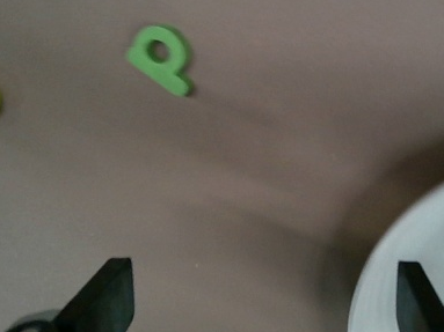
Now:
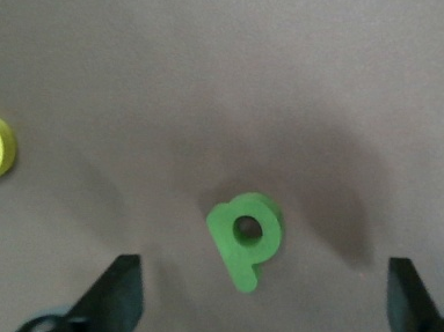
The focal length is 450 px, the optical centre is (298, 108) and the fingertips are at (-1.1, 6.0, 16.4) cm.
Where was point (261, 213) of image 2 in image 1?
[161, 34]
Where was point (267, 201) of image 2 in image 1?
[161, 25]
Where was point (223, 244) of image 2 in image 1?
[147, 69]
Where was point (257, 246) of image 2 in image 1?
[172, 59]
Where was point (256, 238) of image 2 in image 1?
[168, 54]
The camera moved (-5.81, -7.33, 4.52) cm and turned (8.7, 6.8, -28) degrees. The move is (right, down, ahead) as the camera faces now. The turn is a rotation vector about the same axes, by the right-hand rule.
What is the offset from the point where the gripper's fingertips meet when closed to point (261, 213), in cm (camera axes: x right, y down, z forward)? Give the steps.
Same point in image 1: (161, 34)
Lens distortion: small
Without the rotation = (161, 34) rotated by (-8.7, -6.8, 28) degrees = (142, 30)
Parallax in y = 30 - 213 = -183 px
Pixels from centre = 30 - 108 = -78 px
Depth = (focal length * move down - pixels from centre * move ahead) / parallax = (450 * (-7.33) - (-78) * 4.52) / (-183) = (-3298.5 - (-352.56)) / (-183) = -2945.94 / (-183) = 16.1 cm
Right of the camera = (x - centre x) * depth / focal length = (261 - 298) * 16.1 / 450 = -1.3 cm
Down from the camera = (y - centre y) * depth / focal length = (213 - 108) * 16.1 / 450 = 3.8 cm
Offset = (right, down, depth) - fingertips = (-1.3, 3.8, 16.1) - (-1.1, 6.0, 16.4) = (-0.2, -2.2, -0.3) cm
Between the fingers? no
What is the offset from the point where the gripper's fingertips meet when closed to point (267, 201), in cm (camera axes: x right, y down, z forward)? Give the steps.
Same point in image 1: (161, 25)
Lens distortion: small
Without the rotation = (161, 25) rotated by (-8.7, -6.8, 28) degrees = (147, 22)
Parallax in y = 22 - 201 = -179 px
Pixels from centre = 22 - 108 = -86 px
Depth = (focal length * move down - pixels from centre * move ahead) / parallax = (450 * (-7.33) - (-86) * 4.52) / (-179) = (-3298.5 - (-388.72)) / (-179) = -2909.78 / (-179) = 16.3 cm
Right of the camera = (x - centre x) * depth / focal length = (267 - 298) * 16.3 / 450 = -1.1 cm
Down from the camera = (y - centre y) * depth / focal length = (201 - 108) * 16.3 / 450 = 3.4 cm
Offset = (right, down, depth) - fingertips = (-1.1, 3.4, 16.3) - (-1.1, 6.0, 16.4) = (0.0, -2.6, -0.1) cm
Between the fingers? no
